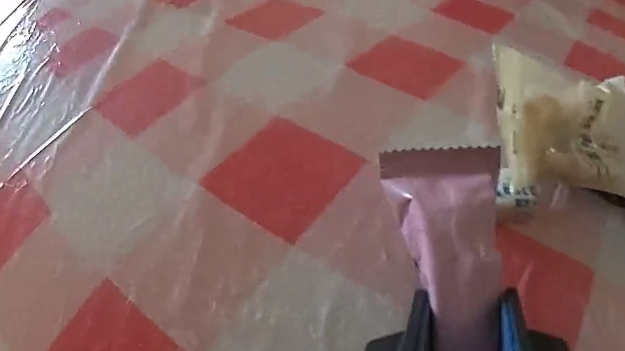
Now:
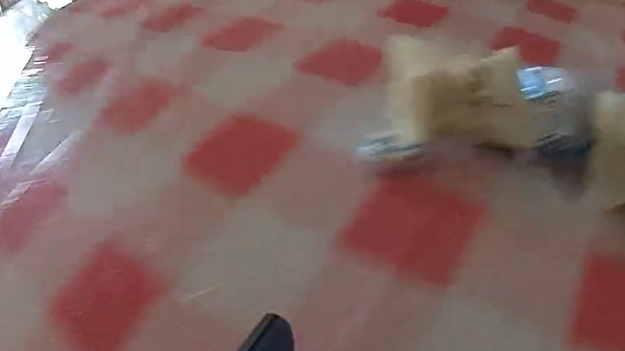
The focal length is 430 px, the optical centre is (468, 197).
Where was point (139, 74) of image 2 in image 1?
[146, 54]
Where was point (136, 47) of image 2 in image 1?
[145, 21]
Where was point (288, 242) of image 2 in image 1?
[360, 313]
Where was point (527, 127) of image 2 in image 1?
out of view
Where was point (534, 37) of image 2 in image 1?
[606, 57]
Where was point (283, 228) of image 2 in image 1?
[351, 291]
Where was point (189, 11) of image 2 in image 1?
out of view
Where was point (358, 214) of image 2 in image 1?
hidden
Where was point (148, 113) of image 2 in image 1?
[156, 107]
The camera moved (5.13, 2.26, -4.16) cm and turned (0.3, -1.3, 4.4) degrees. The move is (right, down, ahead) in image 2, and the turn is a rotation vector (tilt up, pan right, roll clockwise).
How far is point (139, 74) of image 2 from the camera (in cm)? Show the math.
In image 1: (146, 54)
Lens distortion: too large to triangulate
Depth by eye: about 25.4 cm
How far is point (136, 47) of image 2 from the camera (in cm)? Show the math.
In image 1: (145, 21)
Lens distortion: too large to triangulate
Depth by eye: about 28.0 cm
